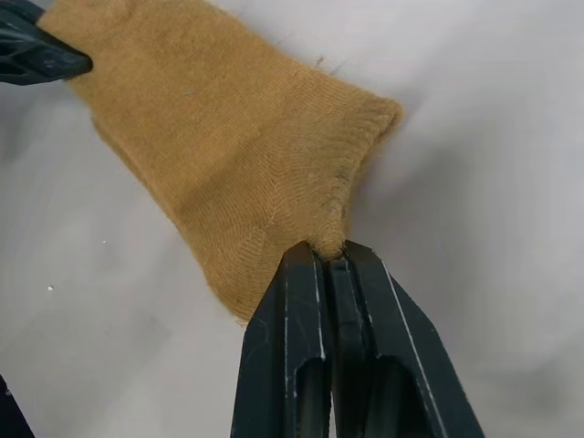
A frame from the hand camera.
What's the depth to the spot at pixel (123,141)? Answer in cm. 15.4
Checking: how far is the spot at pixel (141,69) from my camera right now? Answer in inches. 6.2
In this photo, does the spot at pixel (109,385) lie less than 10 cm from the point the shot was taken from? no
